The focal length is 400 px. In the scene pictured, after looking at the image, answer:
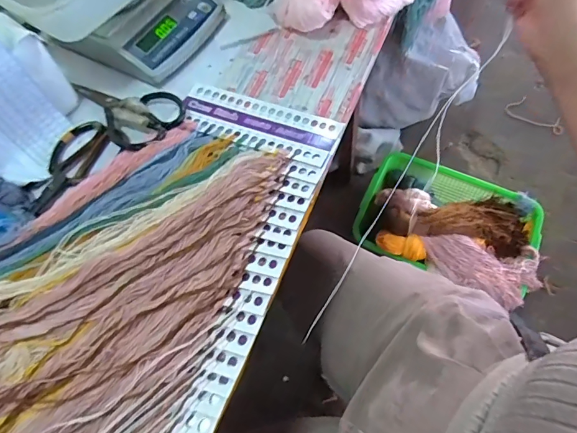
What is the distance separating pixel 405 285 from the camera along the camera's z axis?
0.567 metres

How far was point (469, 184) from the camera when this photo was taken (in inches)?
42.24

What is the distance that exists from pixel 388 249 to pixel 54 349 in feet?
2.345

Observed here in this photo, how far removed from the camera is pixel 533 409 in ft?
0.857

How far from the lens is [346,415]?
0.479 meters

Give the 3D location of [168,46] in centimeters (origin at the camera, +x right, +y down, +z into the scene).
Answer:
(-18.5, -26.4, 63.3)

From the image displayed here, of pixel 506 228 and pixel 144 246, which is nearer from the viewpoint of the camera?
pixel 144 246

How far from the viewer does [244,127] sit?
1.871 feet

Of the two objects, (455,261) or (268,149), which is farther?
(455,261)

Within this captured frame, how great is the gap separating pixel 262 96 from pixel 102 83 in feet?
0.937

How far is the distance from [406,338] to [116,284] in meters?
0.346

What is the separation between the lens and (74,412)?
0.401 m

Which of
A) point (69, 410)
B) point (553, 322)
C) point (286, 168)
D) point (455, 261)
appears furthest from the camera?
point (553, 322)

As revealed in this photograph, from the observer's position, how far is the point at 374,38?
0.635m

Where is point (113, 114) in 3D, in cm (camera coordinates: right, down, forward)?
(-25.1, -14.8, 59.6)

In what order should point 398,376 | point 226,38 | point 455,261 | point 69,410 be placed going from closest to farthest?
1. point 69,410
2. point 398,376
3. point 226,38
4. point 455,261

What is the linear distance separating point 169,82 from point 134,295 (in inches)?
13.07

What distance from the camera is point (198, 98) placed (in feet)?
2.001

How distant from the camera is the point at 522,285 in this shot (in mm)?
911

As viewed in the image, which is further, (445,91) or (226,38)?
(445,91)

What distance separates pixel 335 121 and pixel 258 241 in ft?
0.689

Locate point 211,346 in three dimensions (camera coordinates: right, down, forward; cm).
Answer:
(-8.1, 13.9, 43.3)

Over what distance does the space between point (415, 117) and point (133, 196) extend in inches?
36.16
